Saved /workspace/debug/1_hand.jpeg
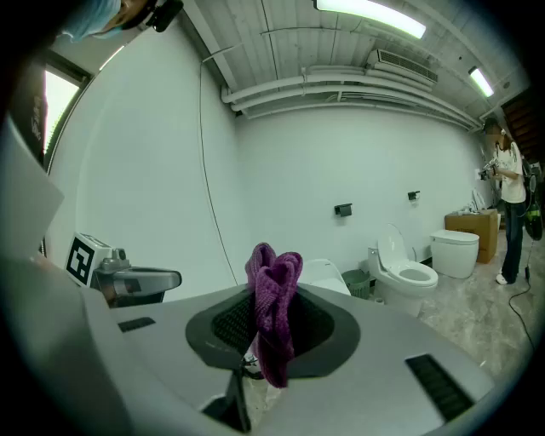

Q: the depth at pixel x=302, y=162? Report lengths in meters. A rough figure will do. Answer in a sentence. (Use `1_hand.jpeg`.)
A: It's roughly 1.5 metres from the lens.
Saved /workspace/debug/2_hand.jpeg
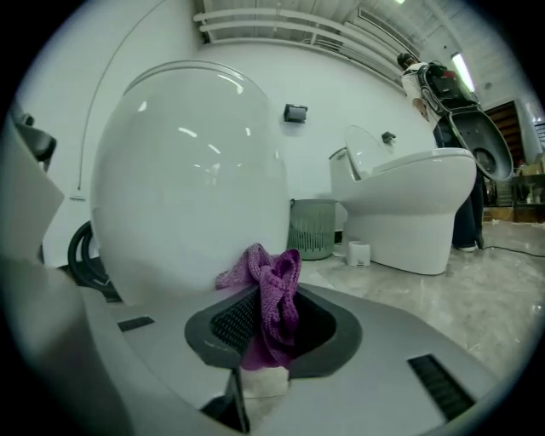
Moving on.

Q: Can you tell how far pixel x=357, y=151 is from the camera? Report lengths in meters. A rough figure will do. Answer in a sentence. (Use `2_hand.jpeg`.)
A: The camera is 0.6 metres from pixel x=357, y=151.
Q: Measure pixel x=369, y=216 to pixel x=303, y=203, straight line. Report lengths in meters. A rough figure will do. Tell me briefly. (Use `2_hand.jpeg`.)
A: Looks like 0.3 metres.
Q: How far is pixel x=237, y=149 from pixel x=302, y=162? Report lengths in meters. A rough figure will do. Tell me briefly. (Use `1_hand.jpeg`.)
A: Roughly 0.9 metres in a straight line.
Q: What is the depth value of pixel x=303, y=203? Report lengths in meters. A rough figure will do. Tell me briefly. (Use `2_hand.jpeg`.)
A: 0.6 metres.
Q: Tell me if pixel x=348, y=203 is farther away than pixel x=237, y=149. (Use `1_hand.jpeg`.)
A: no
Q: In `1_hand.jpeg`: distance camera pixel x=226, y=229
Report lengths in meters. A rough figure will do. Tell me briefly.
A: Close to 1.0 metres.
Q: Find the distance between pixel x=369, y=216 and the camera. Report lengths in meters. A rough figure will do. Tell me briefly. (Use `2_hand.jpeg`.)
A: Approximately 0.6 metres.
